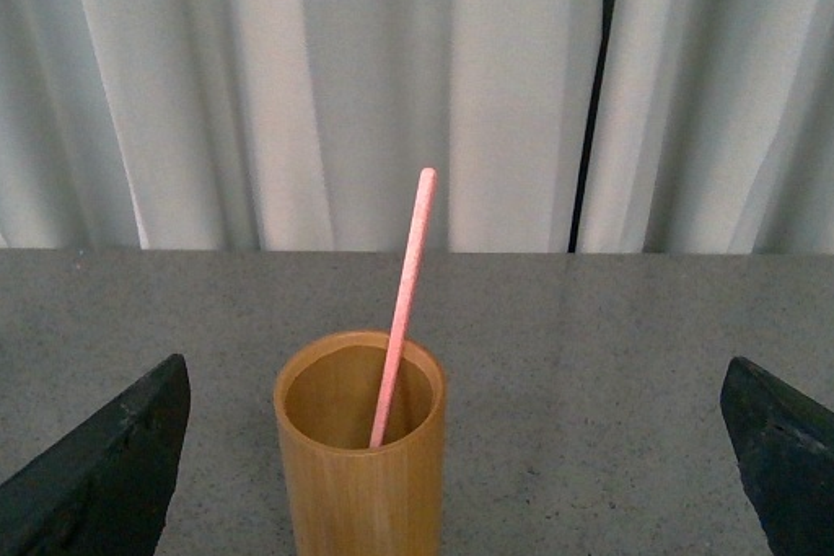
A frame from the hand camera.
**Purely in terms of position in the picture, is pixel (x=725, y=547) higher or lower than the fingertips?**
lower

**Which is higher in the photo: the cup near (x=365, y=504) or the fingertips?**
the fingertips

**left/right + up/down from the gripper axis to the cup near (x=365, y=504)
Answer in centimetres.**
1.9 centimetres left, 18.1 centimetres down

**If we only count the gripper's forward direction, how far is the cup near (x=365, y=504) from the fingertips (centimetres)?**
approximately 11.2 centimetres

